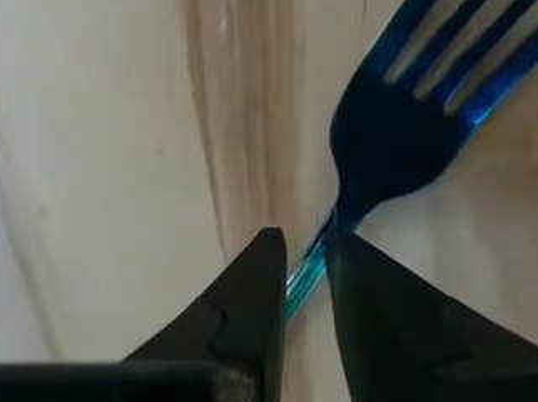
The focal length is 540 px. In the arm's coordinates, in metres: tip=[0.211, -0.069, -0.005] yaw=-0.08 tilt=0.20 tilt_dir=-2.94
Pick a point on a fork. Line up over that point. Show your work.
Fork: at (401, 127)
Where the gripper would land: (314, 230)
Offset right in the image ≈ 0.016 m
Offset up in the image ≈ 0.026 m
Image right, in the arm's axes = (cos(yaw), sin(yaw)) = (cos(-0.08), sin(-0.08)) = (0.997, -0.080)
Image up, in the arm's axes = (-sin(yaw), cos(yaw)) = (0.080, 0.997)
Move = offset right × image right + offset up × image up = 0.016 × (0.997, -0.080) + 0.026 × (0.080, 0.997) = (0.018, 0.025) m
New position = tip + move = (0.211, -0.069) + (0.018, 0.025) = (0.229, -0.044) m
Distance to move = √(0.018² + 0.025²) = 0.031 m
Lined up to begin with (within 0.02 m)? 0.031 ≥ 0.02, so no
